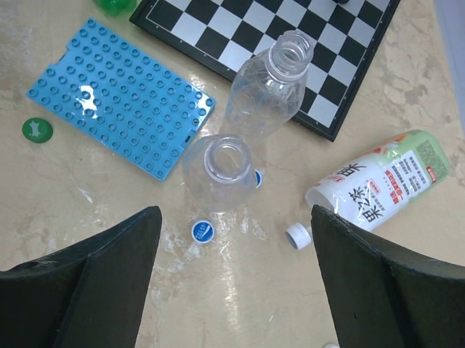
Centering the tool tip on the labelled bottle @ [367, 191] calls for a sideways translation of 155 millimetres right.
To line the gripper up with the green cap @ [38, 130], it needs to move 236 millimetres left.
